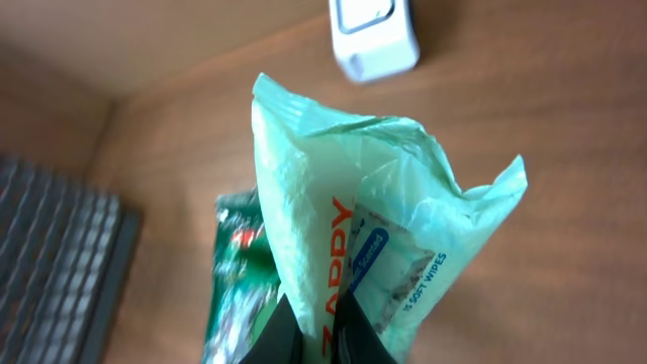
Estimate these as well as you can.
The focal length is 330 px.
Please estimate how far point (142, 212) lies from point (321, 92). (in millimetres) I'd say 427 mm.
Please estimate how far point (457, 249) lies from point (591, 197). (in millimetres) I'd say 231 mm.
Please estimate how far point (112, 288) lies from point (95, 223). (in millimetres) I'd say 121 mm.
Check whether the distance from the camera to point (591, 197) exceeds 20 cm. Yes.
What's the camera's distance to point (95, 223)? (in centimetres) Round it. It's roughly 56 cm from the lens.
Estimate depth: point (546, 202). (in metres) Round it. Maybe 0.27 m.
